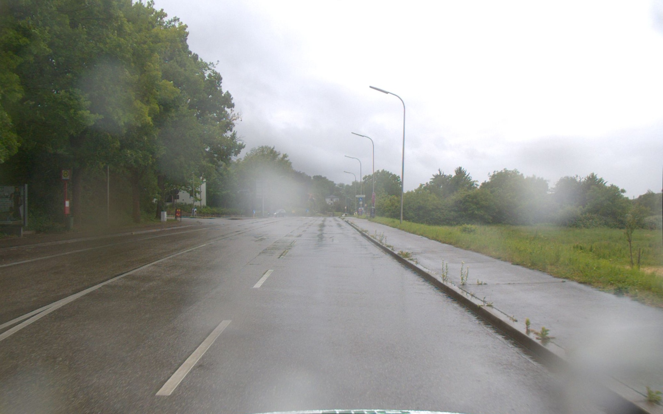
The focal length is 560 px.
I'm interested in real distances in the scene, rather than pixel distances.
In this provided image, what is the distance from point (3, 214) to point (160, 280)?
18.8m

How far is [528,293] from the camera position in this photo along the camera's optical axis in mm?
8917

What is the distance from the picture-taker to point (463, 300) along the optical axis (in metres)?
9.25

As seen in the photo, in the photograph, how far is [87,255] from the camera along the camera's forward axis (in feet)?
55.1

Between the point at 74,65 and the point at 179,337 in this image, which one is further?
the point at 74,65

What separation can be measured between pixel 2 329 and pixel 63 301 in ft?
6.02

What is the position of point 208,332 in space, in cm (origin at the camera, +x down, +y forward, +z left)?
(147, 666, 154)

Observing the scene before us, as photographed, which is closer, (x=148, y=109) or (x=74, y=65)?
(x=74, y=65)

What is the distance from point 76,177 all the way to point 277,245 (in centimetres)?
1824

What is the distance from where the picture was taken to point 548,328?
20.4ft

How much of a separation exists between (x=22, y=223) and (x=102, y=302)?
20.3 m

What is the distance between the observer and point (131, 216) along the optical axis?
42.3 metres

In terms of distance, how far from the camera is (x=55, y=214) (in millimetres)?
34075

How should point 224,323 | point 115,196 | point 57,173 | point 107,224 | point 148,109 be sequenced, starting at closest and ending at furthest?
point 224,323 → point 148,109 → point 57,173 → point 107,224 → point 115,196

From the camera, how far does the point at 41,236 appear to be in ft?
89.5

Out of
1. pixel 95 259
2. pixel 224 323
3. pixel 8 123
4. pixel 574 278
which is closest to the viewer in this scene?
pixel 224 323

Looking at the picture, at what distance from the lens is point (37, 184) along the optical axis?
3526 centimetres

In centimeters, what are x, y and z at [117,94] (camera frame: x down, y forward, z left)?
(-418, 2237, 881)

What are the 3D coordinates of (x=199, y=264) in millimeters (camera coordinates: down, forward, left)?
(1516, 14462, 3567)

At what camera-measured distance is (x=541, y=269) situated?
11866mm

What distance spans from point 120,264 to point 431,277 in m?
7.72

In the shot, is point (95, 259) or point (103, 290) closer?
point (103, 290)

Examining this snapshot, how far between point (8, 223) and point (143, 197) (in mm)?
28740
